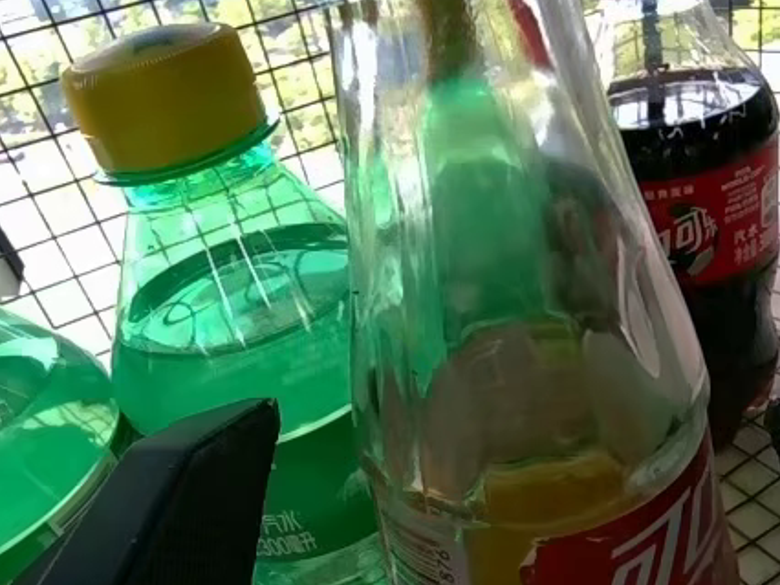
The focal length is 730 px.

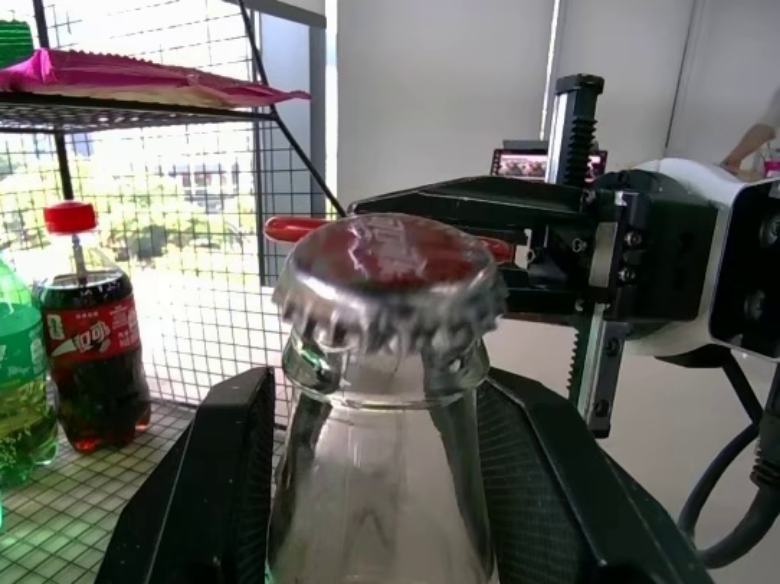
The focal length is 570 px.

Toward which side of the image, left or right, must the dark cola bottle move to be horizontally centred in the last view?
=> right
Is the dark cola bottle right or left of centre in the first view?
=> right
